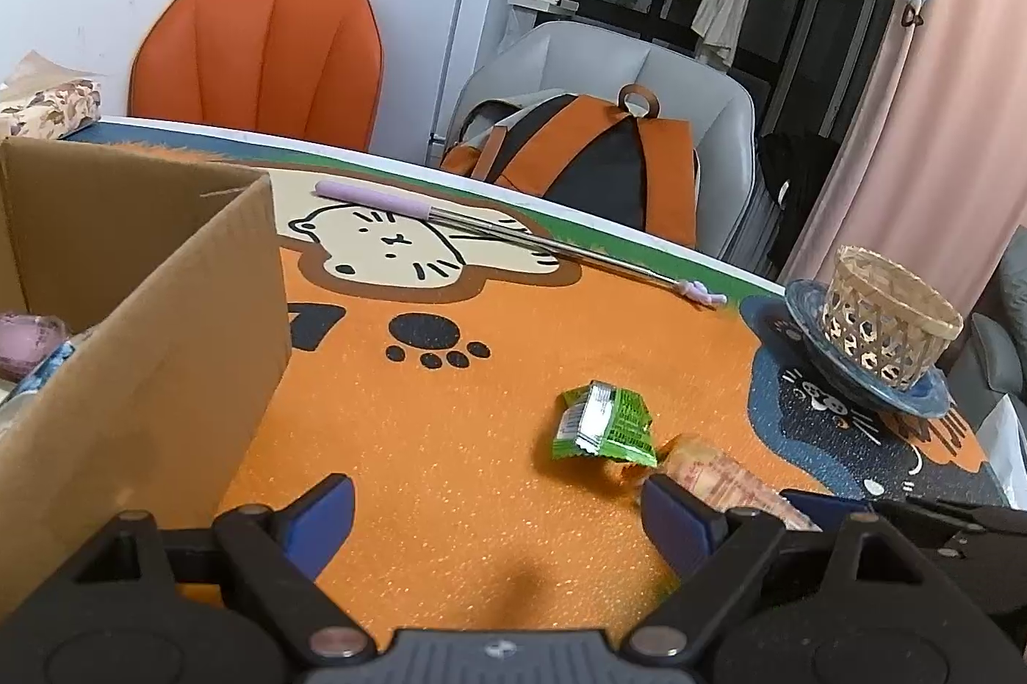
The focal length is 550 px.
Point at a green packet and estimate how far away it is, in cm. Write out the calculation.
Pixel: (603, 423)
Edges: (560, 418), (650, 426)
Span in pixels = √((650 - 560)² + (426 - 418)²) = 90 px
Real span ≈ 3.8 cm
Depth = focal length × real span / span in pixels = 550 × 3.8 / 90 = 23.2 cm
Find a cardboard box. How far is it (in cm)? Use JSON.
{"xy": [137, 332], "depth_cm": 9.9}
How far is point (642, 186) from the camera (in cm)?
66.8
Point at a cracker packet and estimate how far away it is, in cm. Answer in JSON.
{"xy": [715, 474], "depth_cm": 21.0}
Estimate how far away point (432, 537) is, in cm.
18.8
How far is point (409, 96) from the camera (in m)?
0.984
